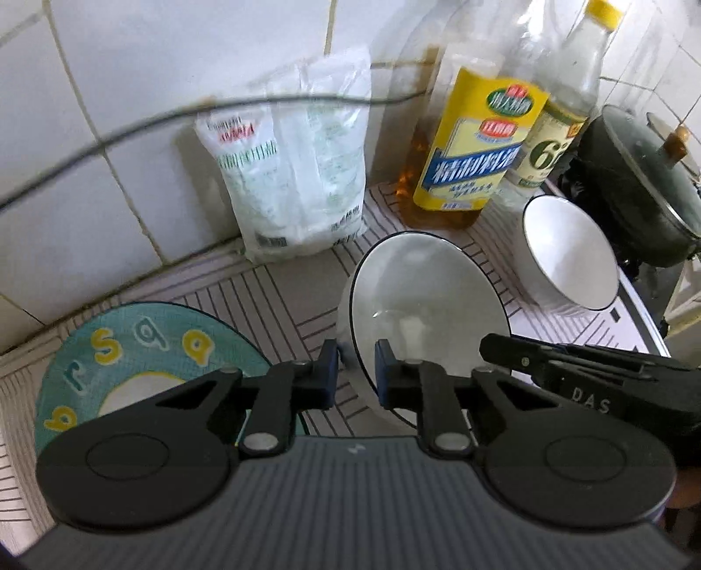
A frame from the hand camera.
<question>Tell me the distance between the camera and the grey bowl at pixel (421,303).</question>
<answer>18.7 cm</answer>
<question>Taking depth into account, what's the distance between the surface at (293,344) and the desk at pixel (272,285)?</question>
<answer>5.1 cm</answer>
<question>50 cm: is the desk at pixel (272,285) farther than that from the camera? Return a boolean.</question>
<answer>false</answer>
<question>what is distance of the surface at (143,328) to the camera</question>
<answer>18.1 cm</answer>
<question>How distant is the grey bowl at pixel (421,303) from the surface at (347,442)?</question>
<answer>13.4 cm</answer>
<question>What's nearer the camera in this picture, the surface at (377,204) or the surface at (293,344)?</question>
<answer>the surface at (293,344)</answer>
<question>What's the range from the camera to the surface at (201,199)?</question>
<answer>22.0 cm</answer>
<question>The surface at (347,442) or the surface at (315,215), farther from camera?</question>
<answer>the surface at (315,215)</answer>
